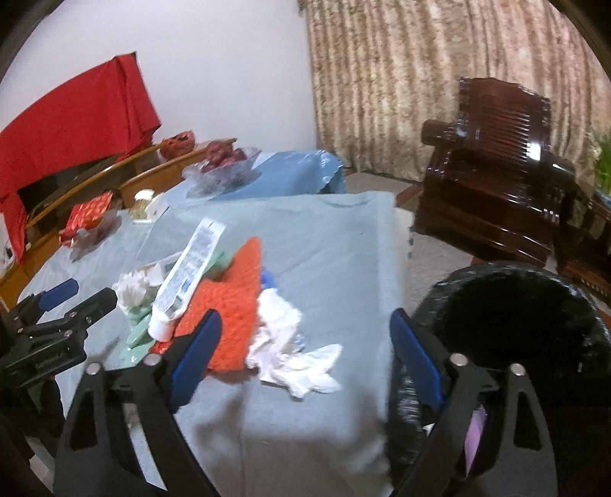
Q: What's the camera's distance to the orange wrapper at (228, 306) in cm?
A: 17.5 centimeters.
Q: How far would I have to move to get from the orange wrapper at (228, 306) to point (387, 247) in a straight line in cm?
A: 21.1 centimeters.
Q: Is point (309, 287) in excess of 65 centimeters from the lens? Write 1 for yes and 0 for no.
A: 0
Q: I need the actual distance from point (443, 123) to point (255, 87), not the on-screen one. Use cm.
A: 159.5 centimeters.
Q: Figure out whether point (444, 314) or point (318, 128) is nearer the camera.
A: Point (444, 314).
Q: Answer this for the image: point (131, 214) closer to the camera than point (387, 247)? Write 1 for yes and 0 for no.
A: 0
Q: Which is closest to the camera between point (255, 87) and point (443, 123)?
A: Point (443, 123).
